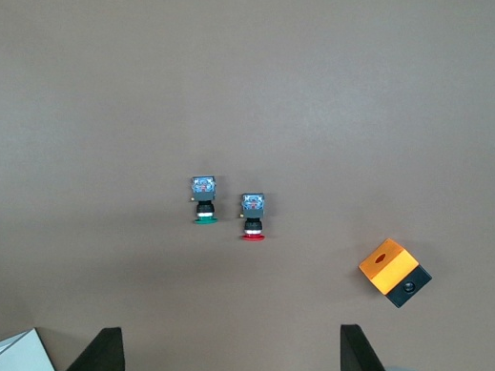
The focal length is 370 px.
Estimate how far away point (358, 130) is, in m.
0.61
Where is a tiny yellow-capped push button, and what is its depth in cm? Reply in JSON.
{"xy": [391, 268], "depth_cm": 55.8}
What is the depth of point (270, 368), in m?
0.67
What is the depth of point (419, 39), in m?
0.58
